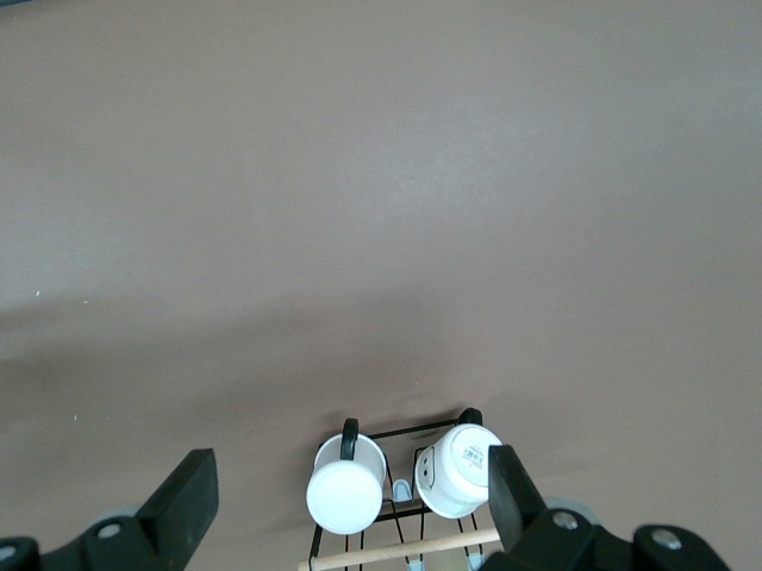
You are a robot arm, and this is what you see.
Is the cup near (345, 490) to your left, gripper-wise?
yes
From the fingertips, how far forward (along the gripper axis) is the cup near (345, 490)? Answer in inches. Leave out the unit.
12.8
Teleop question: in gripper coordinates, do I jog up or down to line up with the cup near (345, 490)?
down
